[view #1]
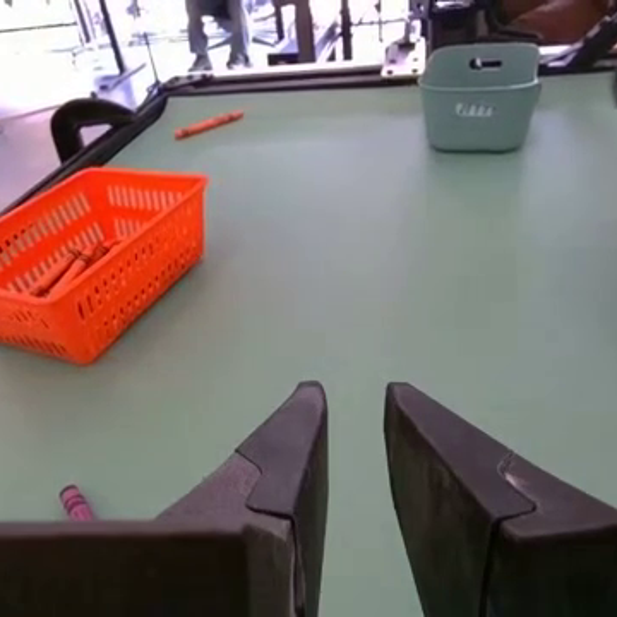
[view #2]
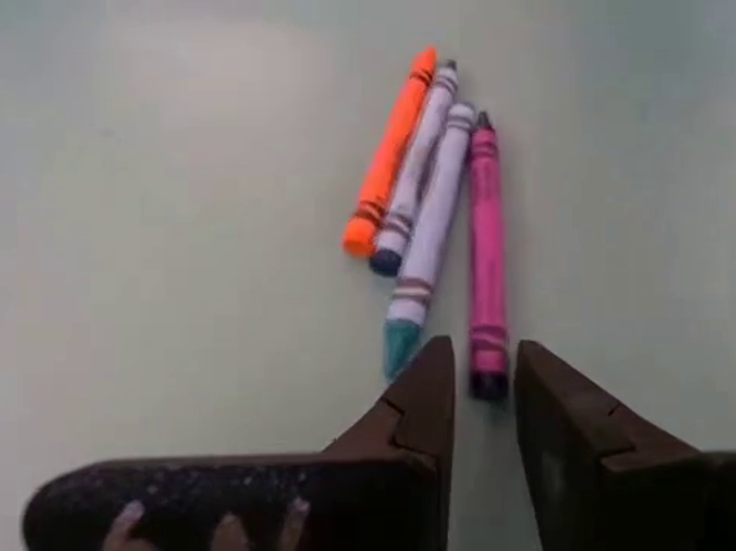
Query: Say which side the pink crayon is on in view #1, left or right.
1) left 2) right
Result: 1
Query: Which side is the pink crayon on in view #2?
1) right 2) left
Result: 1
